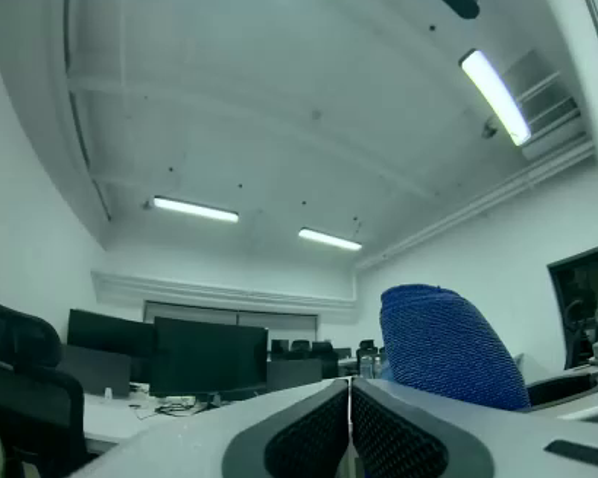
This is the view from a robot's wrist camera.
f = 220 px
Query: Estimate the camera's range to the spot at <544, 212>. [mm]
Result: 1764 millimetres
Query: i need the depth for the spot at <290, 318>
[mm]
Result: 4458 millimetres
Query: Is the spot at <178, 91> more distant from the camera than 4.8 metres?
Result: no
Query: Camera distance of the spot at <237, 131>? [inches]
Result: 105 inches
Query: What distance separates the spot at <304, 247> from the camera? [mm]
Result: 4706 millimetres
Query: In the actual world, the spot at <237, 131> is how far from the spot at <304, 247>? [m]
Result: 2.68 metres
